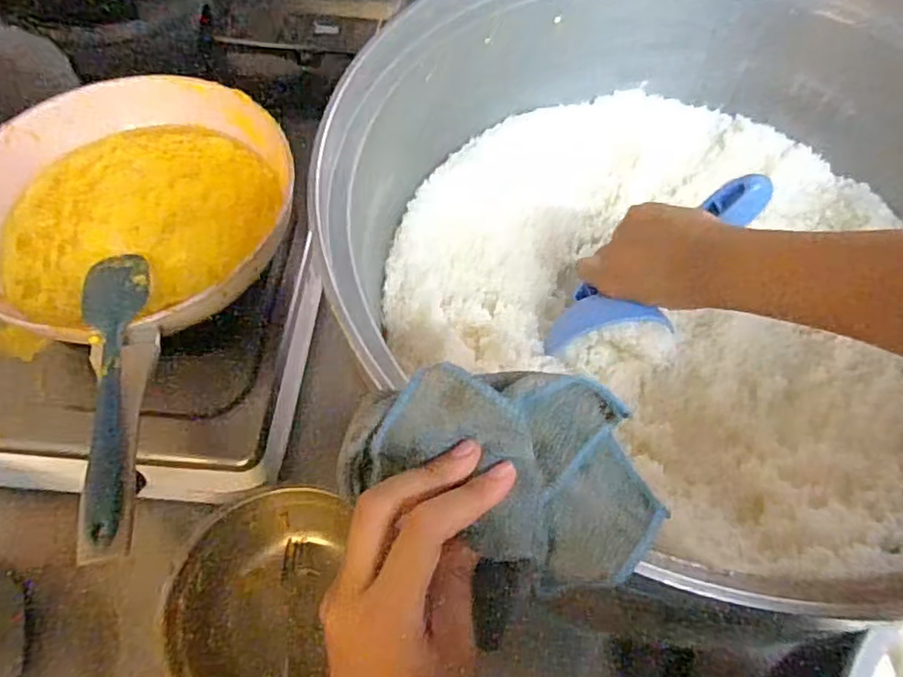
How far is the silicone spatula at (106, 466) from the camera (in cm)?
46.8
